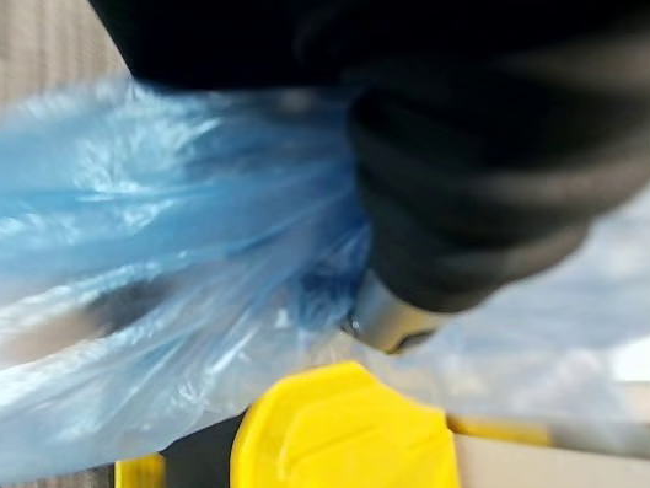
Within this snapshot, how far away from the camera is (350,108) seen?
0.232 feet

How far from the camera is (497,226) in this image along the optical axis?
62 mm

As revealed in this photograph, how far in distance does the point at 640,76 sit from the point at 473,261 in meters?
0.03

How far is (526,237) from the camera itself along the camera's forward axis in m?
0.06

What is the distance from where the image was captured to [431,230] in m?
0.07

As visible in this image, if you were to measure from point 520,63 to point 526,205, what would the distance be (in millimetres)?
20

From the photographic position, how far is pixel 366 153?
0.07m

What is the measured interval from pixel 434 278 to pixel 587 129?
3.5 centimetres

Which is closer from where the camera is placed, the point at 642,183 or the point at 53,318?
the point at 642,183

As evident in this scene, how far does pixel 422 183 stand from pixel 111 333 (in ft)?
0.37

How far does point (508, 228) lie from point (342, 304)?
5.8 cm

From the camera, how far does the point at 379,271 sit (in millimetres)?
90

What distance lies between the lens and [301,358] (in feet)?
0.39

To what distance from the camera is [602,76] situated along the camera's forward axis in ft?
0.15

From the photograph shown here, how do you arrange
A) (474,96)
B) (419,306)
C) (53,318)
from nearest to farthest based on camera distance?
(474,96)
(419,306)
(53,318)

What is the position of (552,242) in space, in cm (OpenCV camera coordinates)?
(3.8, 0.0, 6.5)

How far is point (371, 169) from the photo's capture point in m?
0.07

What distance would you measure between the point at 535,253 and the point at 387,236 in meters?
0.03

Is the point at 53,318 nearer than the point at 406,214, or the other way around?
the point at 406,214

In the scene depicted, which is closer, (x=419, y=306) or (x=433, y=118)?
(x=433, y=118)

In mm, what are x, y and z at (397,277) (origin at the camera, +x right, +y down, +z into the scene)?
(16, 7, 85)

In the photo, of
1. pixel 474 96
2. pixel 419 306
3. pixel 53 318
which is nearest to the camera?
pixel 474 96

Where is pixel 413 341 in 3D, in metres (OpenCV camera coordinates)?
(0.024, 0.026, 0.103)
